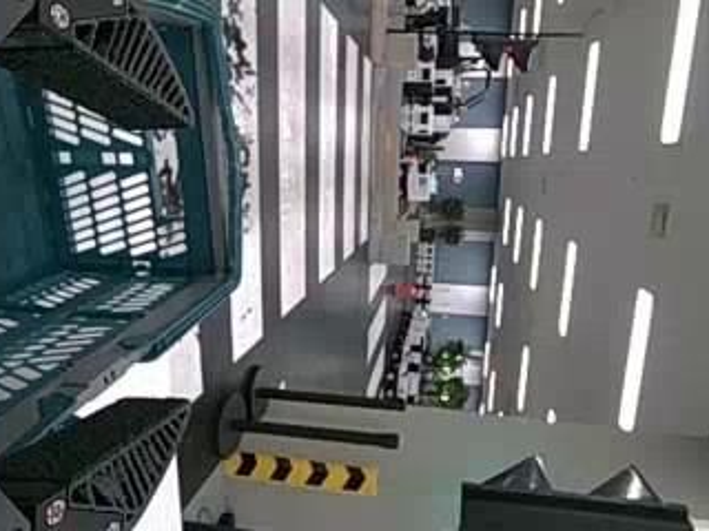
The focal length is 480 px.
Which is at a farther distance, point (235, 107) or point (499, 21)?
point (499, 21)

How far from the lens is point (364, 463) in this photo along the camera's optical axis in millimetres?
2475

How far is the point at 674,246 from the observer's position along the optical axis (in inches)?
132.29

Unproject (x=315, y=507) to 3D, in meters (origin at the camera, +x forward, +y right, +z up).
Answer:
(2.435, -0.194, -1.230)

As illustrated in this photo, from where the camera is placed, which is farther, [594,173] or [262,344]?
[594,173]

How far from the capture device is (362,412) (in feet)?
10.027

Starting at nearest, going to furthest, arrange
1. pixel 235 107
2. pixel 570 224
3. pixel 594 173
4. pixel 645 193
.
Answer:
pixel 235 107, pixel 645 193, pixel 594 173, pixel 570 224

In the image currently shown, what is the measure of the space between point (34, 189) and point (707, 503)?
286.3 centimetres

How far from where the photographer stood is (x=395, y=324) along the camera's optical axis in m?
10.627

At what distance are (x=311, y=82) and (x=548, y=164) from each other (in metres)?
5.563

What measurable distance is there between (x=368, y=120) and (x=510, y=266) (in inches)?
247.73

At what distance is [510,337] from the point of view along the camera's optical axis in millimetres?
9874

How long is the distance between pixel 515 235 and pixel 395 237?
16.648 ft

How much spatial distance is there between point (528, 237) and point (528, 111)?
2.809 metres

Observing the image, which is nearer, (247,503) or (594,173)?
(247,503)

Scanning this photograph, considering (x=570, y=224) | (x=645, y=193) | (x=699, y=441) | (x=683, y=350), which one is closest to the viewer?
(x=699, y=441)

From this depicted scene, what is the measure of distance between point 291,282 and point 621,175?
334.2 cm

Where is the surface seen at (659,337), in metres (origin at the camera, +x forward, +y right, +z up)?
(3.502, 2.282, -0.541)

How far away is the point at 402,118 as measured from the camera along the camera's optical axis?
27.685 ft

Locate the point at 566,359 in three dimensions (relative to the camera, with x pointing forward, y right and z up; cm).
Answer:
(595.6, 266.9, -118.9)

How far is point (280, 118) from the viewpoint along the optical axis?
2.956m

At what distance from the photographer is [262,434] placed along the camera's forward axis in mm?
2644

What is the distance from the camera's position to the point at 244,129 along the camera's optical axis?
2.479m
